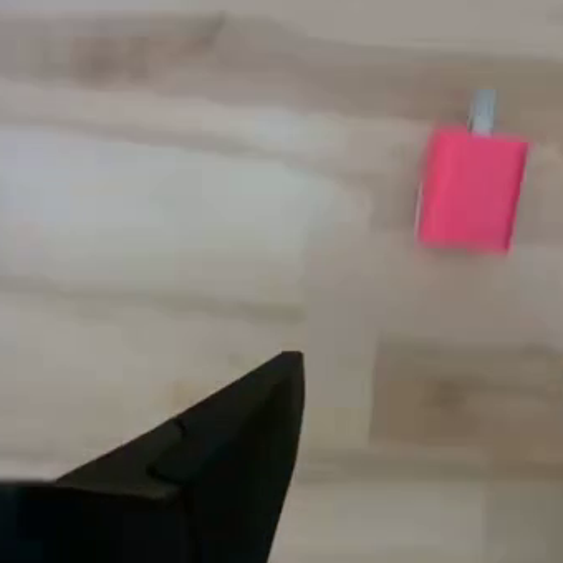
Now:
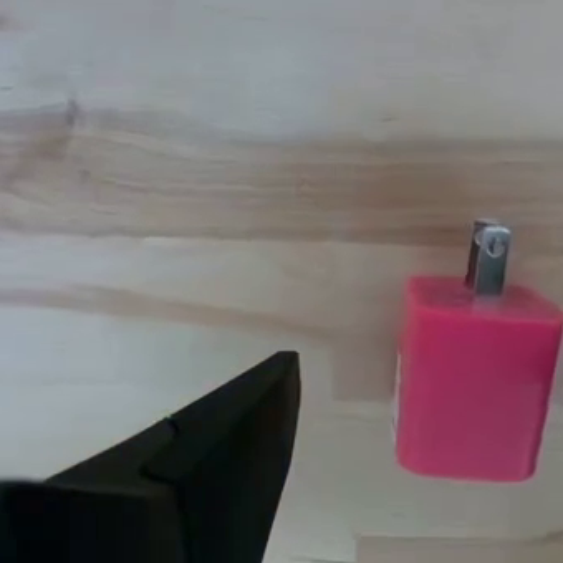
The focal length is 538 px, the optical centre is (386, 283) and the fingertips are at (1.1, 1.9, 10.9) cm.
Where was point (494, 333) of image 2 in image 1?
[486, 147]
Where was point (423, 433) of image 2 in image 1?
[439, 214]
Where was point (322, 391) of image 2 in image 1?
[364, 222]
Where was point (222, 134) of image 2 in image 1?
[314, 41]
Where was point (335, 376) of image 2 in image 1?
[373, 213]
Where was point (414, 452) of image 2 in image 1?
[432, 228]
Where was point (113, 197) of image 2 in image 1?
[240, 78]
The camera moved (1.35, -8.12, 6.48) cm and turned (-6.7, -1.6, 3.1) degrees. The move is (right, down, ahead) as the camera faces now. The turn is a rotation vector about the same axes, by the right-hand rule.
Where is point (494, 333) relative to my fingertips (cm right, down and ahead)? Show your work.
Match in image 1: (486, 147)
Lens distortion: small
Corrected for the turn = (486, 147) rotated by (6.7, 1.6, -3.1) degrees = (496, 71)
Disparity in y = 71 - 333 = -262 px
Pixels from centre = 71 - 283 = -212 px
Depth = (focal length * move down - pixels from centre * move ahead) / disparity = (538 * (-8.12) - (-212) * 6.48) / (-262) = (-4368.56 - (-1373.76)) / (-262) = -2994.8 / (-262) = 11.4 cm
Right of the camera = (x - centre x) * depth / focal length = (494 - 386) * 11.4 / 538 = 2.3 cm
Down from the camera = (y - centre y) * depth / focal length = (333 - 283) * 11.4 / 538 = 1.1 cm
From the fingertips = (right, down, depth) - fingertips = (2.3, 1.1, 11.4) - (1.1, 1.9, 10.9) = (1.2, -0.8, 0.5) cm
Between the fingers? maybe
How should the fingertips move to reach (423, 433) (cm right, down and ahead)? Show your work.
Match in image 1: (439, 214)
Lens distortion: small
Corrected for the turn = (439, 214) rotated by (6.7, 1.6, -3.1) degrees = (450, 145)
Disparity in y = 145 - 433 = -288 px
Pixels from centre = 145 - 283 = -138 px
Depth = (focal length * move down - pixels from centre * move ahead) / disparity = (538 * (-8.12) - (-138) * 6.48) / (-288) = (-4368.56 - (-894.24)) / (-288) = -3474.32 / (-288) = 12.1 cm
Right of the camera = (x - centre x) * depth / focal length = (423 - 386) * 12.1 / 538 = 0.8 cm
Down from the camera = (y - centre y) * depth / focal length = (433 - 283) * 12.1 / 538 = 3.4 cm
From the fingertips = (right, down, depth) - fingertips = (0.8, 3.4, 12.1) - (1.1, 1.9, 10.9) = (-0.3, 1.5, 1.2) cm
Between the fingers? no
